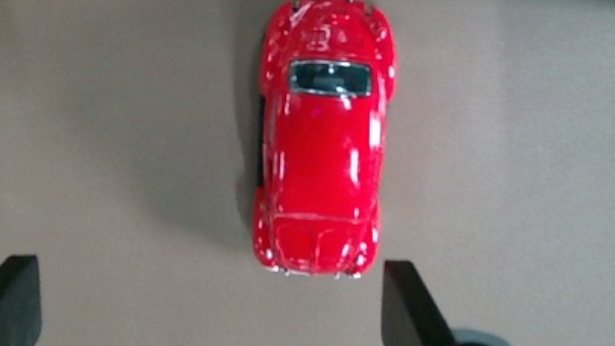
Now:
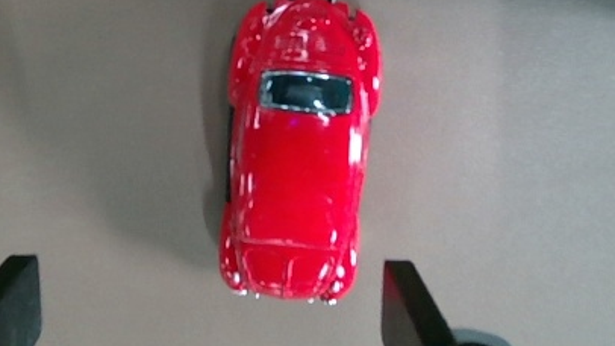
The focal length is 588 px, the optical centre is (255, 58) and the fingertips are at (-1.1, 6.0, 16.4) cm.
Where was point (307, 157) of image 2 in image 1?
[332, 137]
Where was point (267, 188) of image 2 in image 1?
[297, 166]
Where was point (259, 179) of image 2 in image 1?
[290, 158]
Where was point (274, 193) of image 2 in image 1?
[304, 171]
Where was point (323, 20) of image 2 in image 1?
[343, 16]
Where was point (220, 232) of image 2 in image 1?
[252, 216]
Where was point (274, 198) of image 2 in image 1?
[304, 175]
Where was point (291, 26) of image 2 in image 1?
[315, 22]
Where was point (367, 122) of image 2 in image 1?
[385, 106]
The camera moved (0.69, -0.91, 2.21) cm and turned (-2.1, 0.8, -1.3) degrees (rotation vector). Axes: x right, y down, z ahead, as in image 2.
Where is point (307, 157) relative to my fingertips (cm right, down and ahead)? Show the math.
Same point in image 1: (332, 137)
Lens distortion: small
With the camera's turn undone = (332, 137) rotated by (2.1, -0.8, 1.3) degrees = (322, 117)
Parallax in y = 117 - 157 = -40 px
Pixels from centre = 117 - 58 = 59 px
Depth = (focal length × move down - pixels from centre × move ahead) / parallax = (588 × (-0.91) - 59 × 2.21) / (-40) = (-535.08 - 130.39) / (-40) = -665.47 / (-40) = 16.6 cm
Right of the camera = (x - centre x) × depth / focal length = (307 - 255) × 16.6 / 588 = 1.5 cm
Down from the camera = (y - centre y) × depth / focal length = (157 - 58) × 16.6 / 588 = 2.8 cm
Offset = (right, down, depth) - fingertips = (1.5, 2.8, 16.6) - (-1.1, 6.0, 16.4) = (2.6, -3.2, 0.2) cm
Would closing now pinch that exact spot? no
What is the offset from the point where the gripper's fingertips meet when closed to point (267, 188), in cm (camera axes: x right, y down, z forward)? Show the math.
Same point in image 1: (297, 166)
Lens distortion: small
With the camera's turn undone = (297, 166) rotated by (2.1, -0.8, 1.3) degrees = (286, 145)
Parallax in y = 145 - 188 = -43 px
Pixels from centre = 145 - 58 = 87 px
Depth = (focal length × move down - pixels from centre × move ahead) / parallax = (588 × (-0.91) - 87 × 2.21) / (-43) = (-535.08 - 192.27) / (-43) = -727.35 / (-43) = 16.9 cm
Right of the camera = (x - centre x) × depth / focal length = (267 - 255) × 16.9 / 588 = 0.3 cm
Down from the camera = (y - centre y) × depth / focal length = (188 - 58) × 16.9 / 588 = 3.7 cm
Offset = (right, down, depth) - fingertips = (0.3, 3.7, 16.9) - (-1.1, 6.0, 16.4) = (1.4, -2.3, 0.5) cm
Would closing now pinch that exact spot? no
